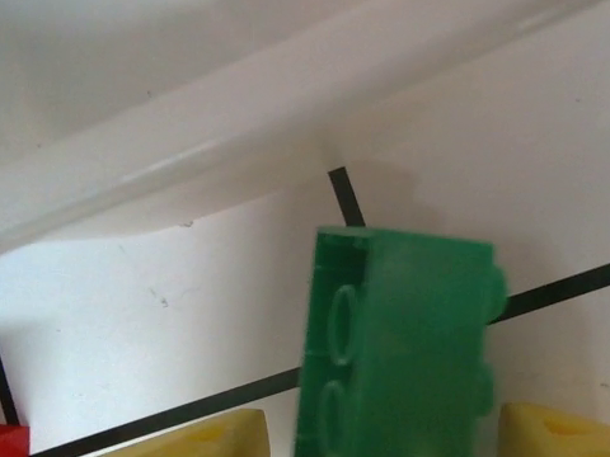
Fingertips to the green lego: how far? Use a full sentence. The distance from the fingertips to the green lego is 3 cm.
